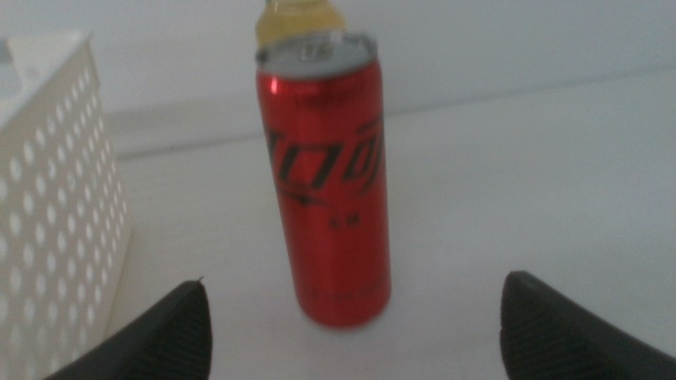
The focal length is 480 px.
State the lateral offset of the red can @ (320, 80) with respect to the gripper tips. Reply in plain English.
The left/right gap between the gripper fingers and the red can @ (320, 80) measures 1.0 cm left.
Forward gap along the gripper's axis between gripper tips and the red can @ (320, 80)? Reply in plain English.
Along where the gripper points, the separation between its tips and the red can @ (320, 80) is 8.9 cm.
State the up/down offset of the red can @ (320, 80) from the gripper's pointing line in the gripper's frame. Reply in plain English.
In the eye-in-hand camera, the up/down gap between the gripper's aim and the red can @ (320, 80) is 4.5 cm up.
